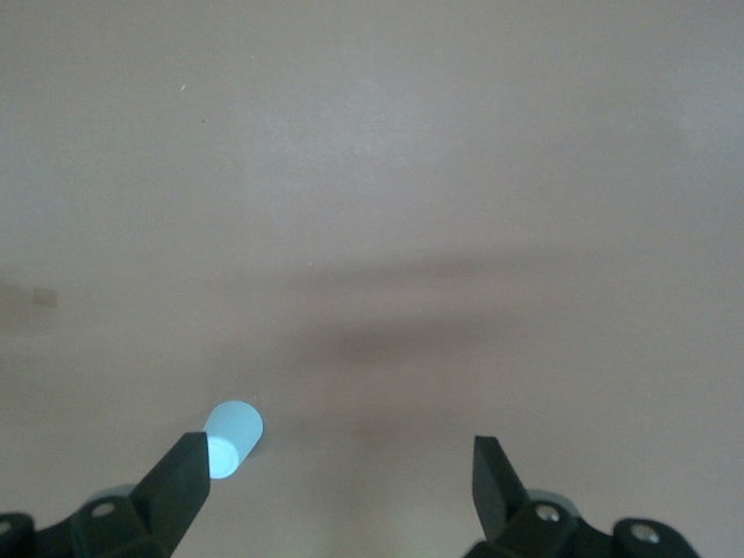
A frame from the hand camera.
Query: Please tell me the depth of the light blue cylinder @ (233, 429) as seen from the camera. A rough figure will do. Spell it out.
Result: fifty-five centimetres
